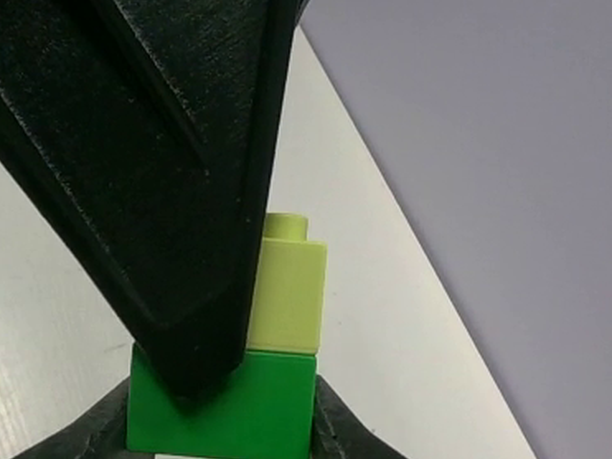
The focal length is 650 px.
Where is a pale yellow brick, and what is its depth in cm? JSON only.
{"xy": [291, 299], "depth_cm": 11.7}
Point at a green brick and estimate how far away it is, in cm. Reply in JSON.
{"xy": [220, 405], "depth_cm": 11.7}
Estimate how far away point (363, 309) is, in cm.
55.2
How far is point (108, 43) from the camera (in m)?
0.082
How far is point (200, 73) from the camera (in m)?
0.084
